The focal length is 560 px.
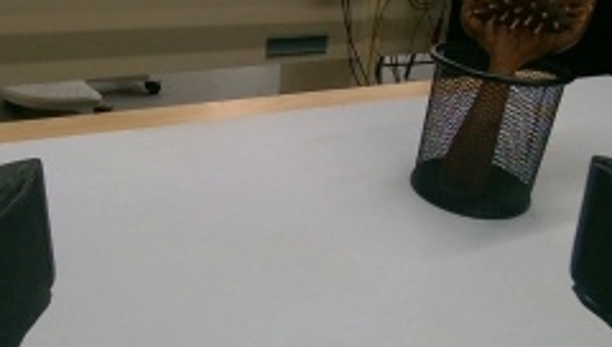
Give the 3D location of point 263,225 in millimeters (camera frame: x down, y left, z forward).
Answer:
(32, 27, 345)

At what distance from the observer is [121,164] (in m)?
0.399

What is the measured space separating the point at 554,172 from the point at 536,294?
0.577 feet

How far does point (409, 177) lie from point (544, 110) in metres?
0.108

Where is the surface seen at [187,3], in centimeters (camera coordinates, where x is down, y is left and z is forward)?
(-46.1, 32.4, 146.1)

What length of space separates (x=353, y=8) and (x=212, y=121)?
130.9 cm

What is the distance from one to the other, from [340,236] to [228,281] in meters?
0.083

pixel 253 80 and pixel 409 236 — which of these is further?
pixel 253 80

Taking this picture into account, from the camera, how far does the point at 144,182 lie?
38.0 cm

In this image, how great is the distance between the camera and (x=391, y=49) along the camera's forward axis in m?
1.828

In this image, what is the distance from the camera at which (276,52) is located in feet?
5.469

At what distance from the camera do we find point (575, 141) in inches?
20.60

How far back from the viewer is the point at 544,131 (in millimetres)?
365

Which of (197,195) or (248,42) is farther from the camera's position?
(248,42)

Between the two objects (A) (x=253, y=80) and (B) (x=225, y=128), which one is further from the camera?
(A) (x=253, y=80)

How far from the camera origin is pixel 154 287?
28.4cm

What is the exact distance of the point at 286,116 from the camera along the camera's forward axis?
0.517 metres
